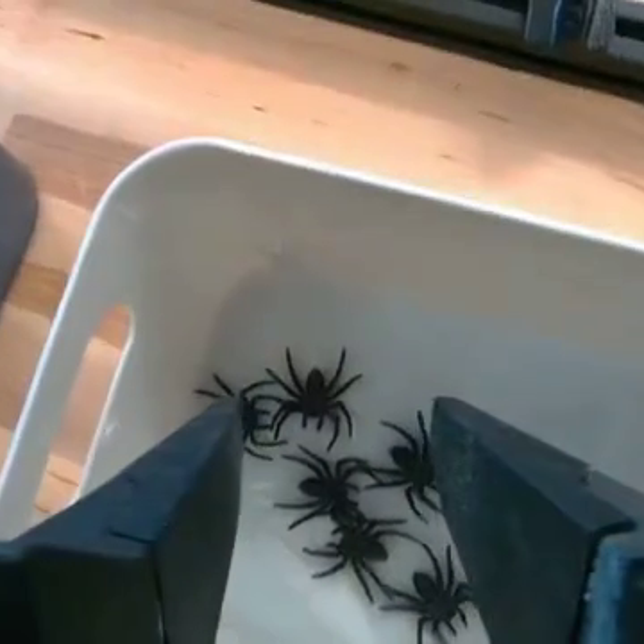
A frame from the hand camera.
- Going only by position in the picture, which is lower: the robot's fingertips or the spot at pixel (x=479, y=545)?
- the spot at pixel (x=479, y=545)
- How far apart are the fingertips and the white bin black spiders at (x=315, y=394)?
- around 8 centimeters
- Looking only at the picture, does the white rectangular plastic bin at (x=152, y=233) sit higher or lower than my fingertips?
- higher
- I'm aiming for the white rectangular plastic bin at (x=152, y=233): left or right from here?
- left
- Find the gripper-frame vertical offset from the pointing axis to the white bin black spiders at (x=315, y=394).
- down: 3 centimeters
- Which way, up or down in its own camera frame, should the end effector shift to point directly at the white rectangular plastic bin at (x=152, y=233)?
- up
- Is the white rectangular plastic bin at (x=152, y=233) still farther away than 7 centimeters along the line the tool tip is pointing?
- no
